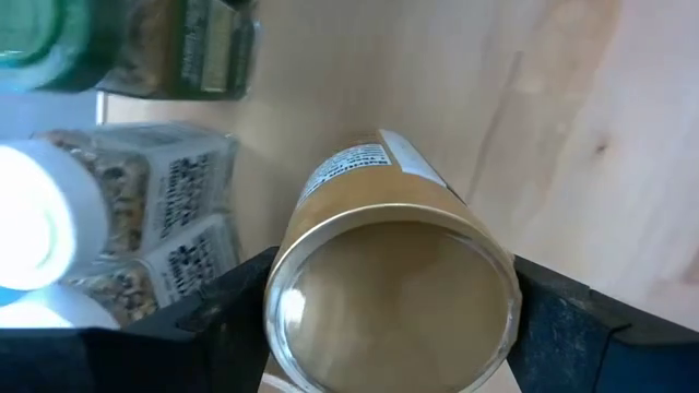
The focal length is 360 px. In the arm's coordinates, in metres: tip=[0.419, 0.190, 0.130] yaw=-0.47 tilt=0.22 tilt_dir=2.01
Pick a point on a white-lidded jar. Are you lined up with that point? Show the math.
White-lidded jar: pixel (32, 228)
Where the gripper would land: (384, 261)
Error right in the picture ≈ -0.093 m
Error up in the picture ≈ 0.015 m
Picture right, in the arm's axes = (cos(yaw), sin(yaw)) = (cos(-0.47), sin(-0.47)) = (0.892, -0.453)
Picture up, in the arm's axes = (-sin(yaw), cos(yaw)) = (0.453, 0.892)
Move = error right · picture right + error up · picture up = -0.093 · (0.892, -0.453) + 0.015 · (0.453, 0.892) = (-0.076, 0.056) m
Target = tip + move = (0.419, 0.190) + (-0.076, 0.056) = (0.343, 0.246) m
Distance to move = √((-0.076)² + 0.056²) = 0.094 m
Lined up (within 0.02 m)? 0.094 ≥ 0.02, so no
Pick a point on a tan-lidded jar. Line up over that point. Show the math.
Tan-lidded jar: pixel (390, 294)
Where the gripper would land: (384, 261)
Error right in the picture ≈ 0.003 m
Error up in the picture ≈ 0.005 m (measured parallel to the ground, though from here the point appears below the landing spot)
Picture right, in the arm's axes = (cos(yaw), sin(yaw)) = (cos(-0.47), sin(-0.47)) = (0.892, -0.453)
Picture up, in the arm's axes = (-sin(yaw), cos(yaw)) = (0.453, 0.892)
Move = error right · picture right + error up · picture up = 0.003 · (0.892, -0.453) + 0.005 · (0.453, 0.892) = (0.005, 0.003) m
Target = tip + move = (0.419, 0.190) + (0.005, 0.003) = (0.424, 0.193) m
Distance to move = √(0.005² + 0.003²) = 0.006 m
Lined up already (within 0.02 m)? 0.006 < 0.02, so yes
